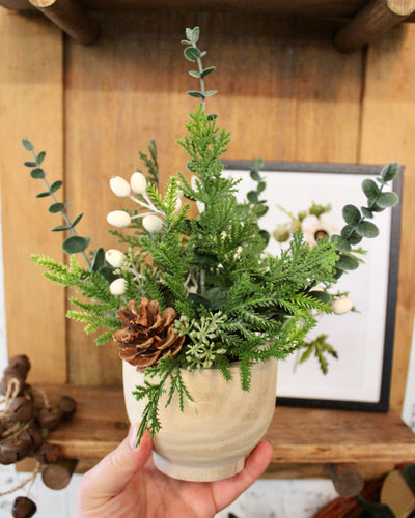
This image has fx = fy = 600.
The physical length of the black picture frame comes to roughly 228 mm.
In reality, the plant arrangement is 207 mm wide.
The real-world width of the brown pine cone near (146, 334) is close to 39 mm.
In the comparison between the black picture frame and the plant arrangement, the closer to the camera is the plant arrangement.
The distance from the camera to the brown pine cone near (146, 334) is 333 mm.
